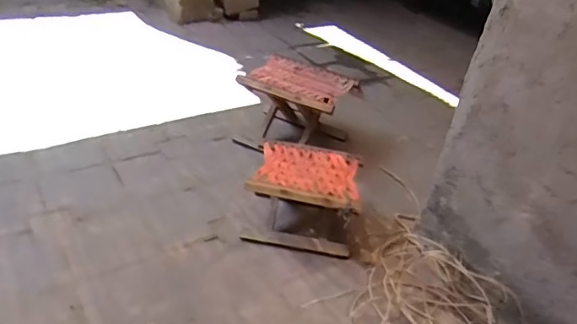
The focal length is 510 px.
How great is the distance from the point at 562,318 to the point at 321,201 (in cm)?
55.8

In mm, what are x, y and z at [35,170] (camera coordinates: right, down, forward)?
(-698, 22, 1407)

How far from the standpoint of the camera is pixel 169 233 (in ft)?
4.348

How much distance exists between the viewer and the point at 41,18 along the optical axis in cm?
251.3

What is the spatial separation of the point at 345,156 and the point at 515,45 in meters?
0.504

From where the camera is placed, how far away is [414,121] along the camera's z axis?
7.077 ft

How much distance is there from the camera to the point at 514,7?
1.026 meters

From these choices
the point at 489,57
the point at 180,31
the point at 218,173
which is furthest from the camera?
the point at 180,31

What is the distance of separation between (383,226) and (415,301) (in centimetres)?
27.9

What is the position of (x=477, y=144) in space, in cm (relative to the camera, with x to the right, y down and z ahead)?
(42.6, -3.9, 115.2)

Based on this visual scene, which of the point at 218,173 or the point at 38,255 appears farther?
the point at 218,173

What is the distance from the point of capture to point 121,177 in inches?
58.06

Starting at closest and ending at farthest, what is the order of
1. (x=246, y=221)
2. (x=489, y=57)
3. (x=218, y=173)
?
1. (x=489, y=57)
2. (x=246, y=221)
3. (x=218, y=173)

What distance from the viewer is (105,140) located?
1.610m

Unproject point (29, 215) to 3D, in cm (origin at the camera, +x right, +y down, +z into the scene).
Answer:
(-65.2, 13.5, 128.5)

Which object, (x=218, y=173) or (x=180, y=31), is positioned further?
(x=180, y=31)

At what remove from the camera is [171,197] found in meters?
1.435

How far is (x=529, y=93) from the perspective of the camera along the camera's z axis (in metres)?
1.012

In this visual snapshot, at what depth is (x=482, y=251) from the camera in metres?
1.252

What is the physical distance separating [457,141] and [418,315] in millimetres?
423

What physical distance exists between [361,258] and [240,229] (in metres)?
0.330

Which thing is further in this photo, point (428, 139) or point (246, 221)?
point (428, 139)

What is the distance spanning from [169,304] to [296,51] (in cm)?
167.0
